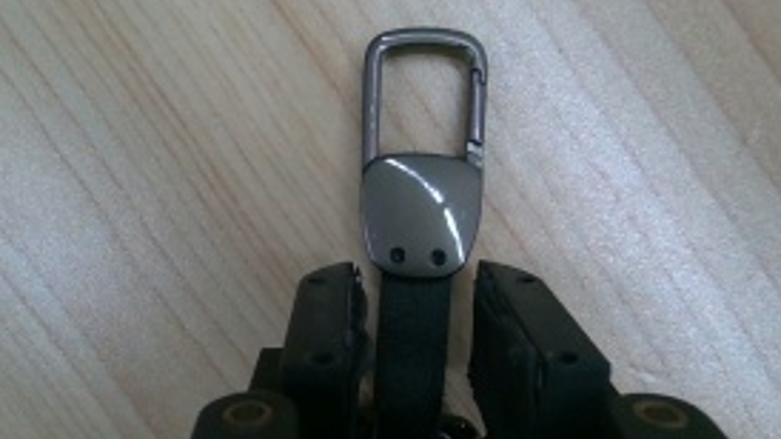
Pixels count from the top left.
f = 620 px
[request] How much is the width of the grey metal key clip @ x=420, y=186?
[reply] 21 millimetres
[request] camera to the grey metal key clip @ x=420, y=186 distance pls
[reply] 104 millimetres
